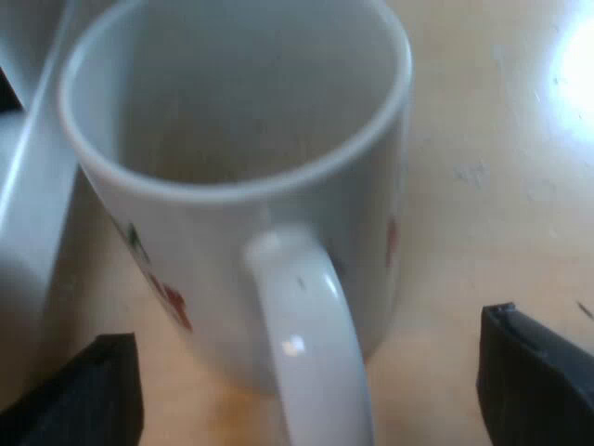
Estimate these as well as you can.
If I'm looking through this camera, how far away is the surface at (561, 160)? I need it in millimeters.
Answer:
233 mm
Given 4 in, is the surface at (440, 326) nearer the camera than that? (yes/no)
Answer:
No
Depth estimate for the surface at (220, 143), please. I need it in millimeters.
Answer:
192 mm
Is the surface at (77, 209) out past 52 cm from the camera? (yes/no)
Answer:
No
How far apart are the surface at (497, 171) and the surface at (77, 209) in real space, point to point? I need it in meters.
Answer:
0.172 m
